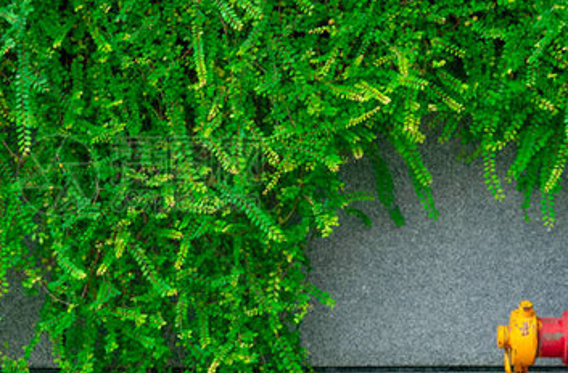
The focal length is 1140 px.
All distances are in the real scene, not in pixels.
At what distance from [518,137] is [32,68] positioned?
1345 mm

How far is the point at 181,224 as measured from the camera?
306 centimetres

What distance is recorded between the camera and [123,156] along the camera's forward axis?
3049mm

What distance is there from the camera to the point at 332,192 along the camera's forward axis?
125 inches

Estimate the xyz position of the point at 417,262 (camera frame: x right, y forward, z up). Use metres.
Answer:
(0.38, 3.39, -0.22)

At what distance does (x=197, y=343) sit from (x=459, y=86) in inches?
39.0

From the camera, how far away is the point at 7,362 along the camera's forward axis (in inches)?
124

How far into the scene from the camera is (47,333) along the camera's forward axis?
3.26 metres

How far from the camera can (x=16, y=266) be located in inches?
124

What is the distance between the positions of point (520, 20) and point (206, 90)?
2.77 feet

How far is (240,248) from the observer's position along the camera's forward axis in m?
3.10

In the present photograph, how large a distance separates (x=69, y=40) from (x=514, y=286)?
1.45m

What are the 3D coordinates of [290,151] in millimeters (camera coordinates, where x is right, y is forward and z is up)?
(15, 3038, 91)

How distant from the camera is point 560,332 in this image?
2.80m

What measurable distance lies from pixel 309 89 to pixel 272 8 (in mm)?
239

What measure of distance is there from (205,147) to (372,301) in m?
0.71

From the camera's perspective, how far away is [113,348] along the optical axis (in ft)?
9.97

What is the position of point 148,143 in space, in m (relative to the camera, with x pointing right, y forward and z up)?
(-0.36, 3.06, 0.11)
